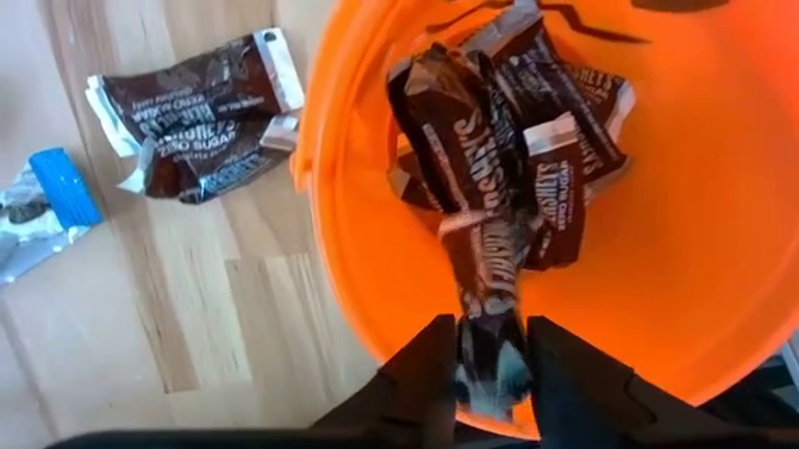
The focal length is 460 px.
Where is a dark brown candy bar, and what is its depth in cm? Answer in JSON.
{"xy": [234, 83], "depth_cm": 18.2}
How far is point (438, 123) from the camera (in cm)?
15.8
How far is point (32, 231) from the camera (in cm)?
17.2
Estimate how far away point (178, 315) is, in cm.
21.9
